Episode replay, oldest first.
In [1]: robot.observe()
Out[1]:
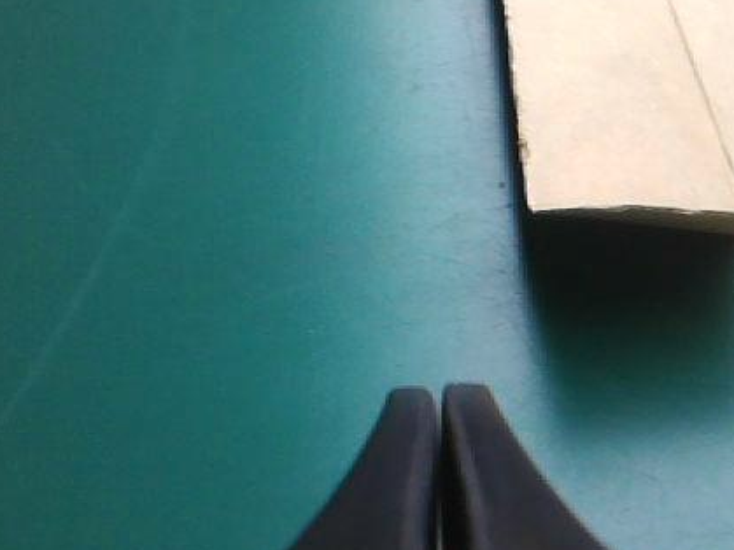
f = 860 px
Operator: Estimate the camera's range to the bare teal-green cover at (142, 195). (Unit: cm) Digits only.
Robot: 37.6
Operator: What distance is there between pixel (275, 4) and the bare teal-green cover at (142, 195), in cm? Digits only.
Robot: 14.8
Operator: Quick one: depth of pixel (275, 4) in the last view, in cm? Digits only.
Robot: 46.2
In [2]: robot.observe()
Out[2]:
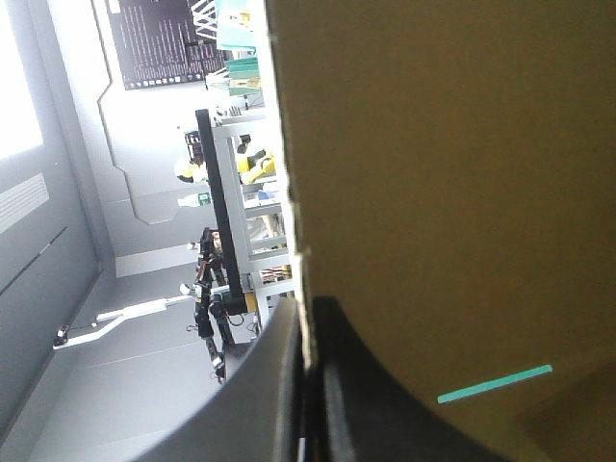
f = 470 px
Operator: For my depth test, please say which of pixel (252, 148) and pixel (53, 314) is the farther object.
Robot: pixel (53, 314)
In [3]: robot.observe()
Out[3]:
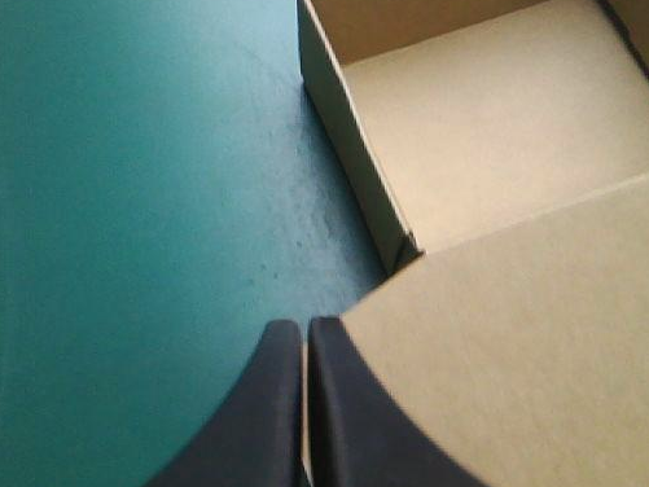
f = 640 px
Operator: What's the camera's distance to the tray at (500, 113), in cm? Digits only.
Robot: 48.0
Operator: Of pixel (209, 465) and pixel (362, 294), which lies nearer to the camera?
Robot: pixel (209, 465)
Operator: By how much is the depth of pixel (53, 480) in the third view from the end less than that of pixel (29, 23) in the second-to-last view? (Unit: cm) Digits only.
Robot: 413.9
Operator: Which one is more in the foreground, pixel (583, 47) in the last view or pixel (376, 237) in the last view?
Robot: pixel (376, 237) in the last view
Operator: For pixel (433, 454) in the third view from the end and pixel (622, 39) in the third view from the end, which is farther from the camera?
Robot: pixel (622, 39) in the third view from the end
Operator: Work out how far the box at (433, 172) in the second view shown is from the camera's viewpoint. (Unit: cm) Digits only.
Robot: 16.9
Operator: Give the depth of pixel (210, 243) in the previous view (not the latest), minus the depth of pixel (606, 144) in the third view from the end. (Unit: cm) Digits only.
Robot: 193.9
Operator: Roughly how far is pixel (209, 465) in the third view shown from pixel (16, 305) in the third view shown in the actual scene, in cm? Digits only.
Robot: 40.5
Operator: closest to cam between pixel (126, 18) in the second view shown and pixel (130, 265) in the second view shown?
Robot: pixel (126, 18) in the second view shown
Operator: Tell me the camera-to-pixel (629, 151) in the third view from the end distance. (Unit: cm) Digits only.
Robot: 36.5
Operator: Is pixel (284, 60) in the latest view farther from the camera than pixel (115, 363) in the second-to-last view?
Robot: no
